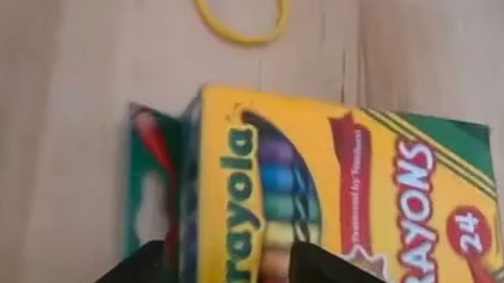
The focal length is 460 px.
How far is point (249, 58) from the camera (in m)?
0.161
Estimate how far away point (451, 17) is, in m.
0.191
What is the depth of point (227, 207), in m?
0.120
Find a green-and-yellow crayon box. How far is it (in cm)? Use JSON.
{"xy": [356, 180], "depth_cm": 13.0}
